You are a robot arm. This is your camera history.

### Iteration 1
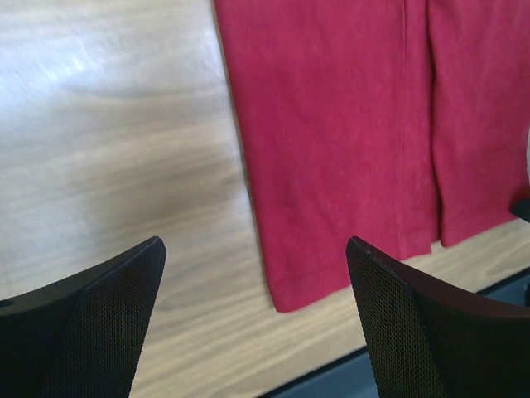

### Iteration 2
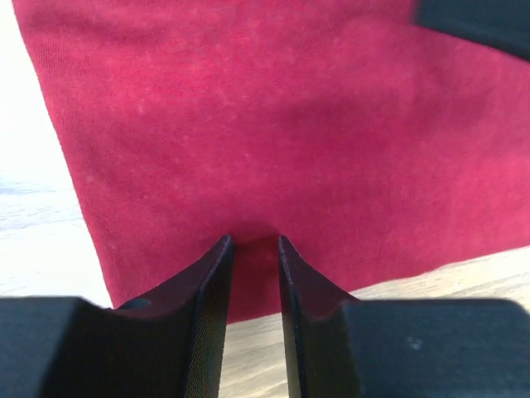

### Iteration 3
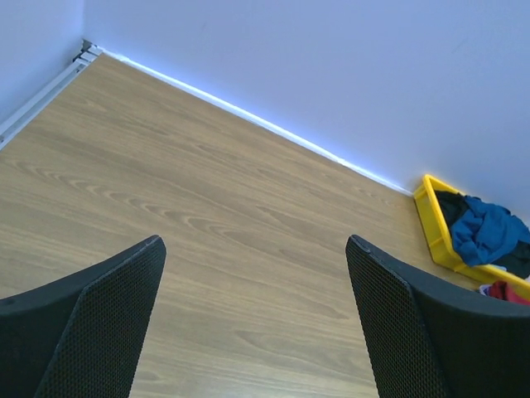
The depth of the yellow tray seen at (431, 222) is 747 mm.
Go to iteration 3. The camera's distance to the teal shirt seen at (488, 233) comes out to 695 mm.
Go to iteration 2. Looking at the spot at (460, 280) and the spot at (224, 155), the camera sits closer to the spot at (224, 155).
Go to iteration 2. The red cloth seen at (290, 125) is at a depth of 142 mm.
